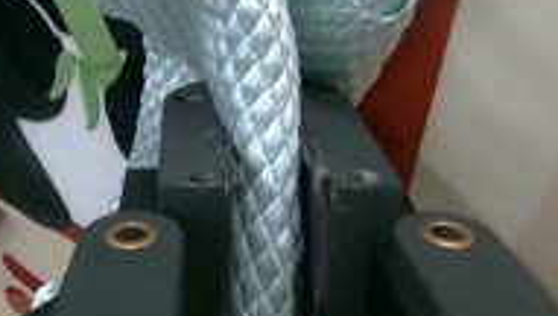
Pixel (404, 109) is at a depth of 3.5 inches.
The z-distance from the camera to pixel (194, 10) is 3.2 inches.
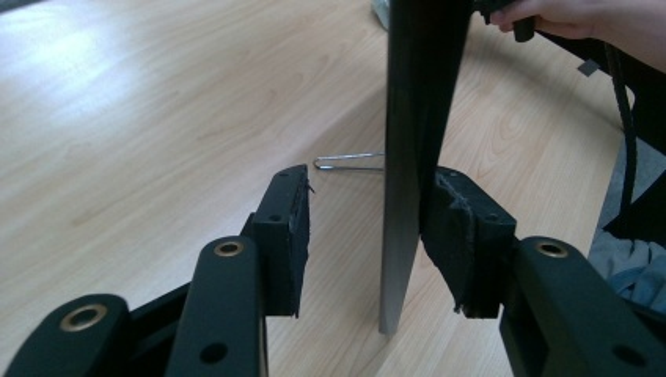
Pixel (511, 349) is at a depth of 2.8 inches.
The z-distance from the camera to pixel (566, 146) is 16.2 inches.
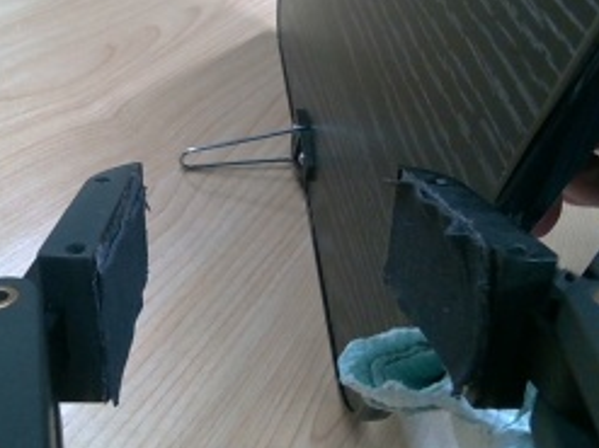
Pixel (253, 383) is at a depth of 8.8 inches.
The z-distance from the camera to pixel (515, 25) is 3.5 inches.
